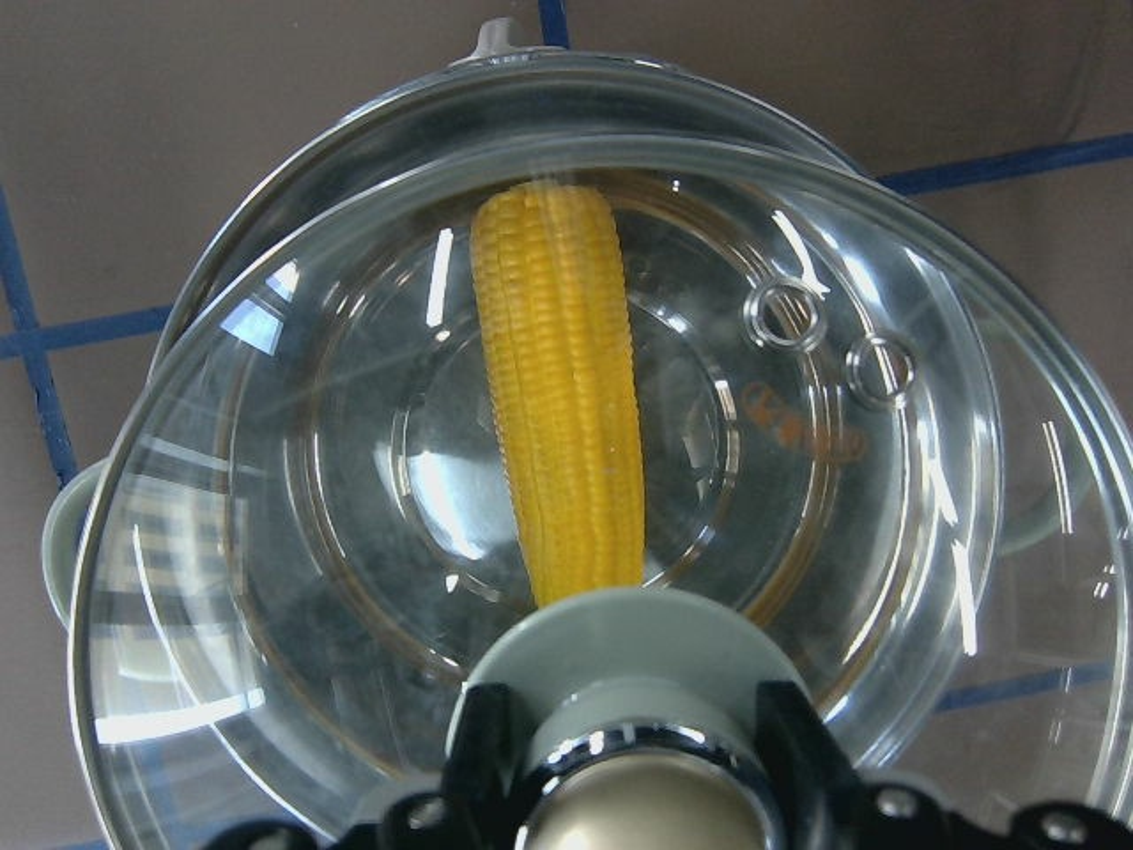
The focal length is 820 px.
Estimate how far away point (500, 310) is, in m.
0.259
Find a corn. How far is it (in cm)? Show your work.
Position in the image: (549, 282)
Edge pixels: (492, 399), (632, 381)
Size in pixels = √((632 - 492)² + (399 - 381)²) = 141 px
Real size ≈ 4.7 cm
Depth = focal length · real size / size in pixels = 820 · 4.7 / 141 = 27.3 cm
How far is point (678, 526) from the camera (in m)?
0.299
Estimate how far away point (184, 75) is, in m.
0.328
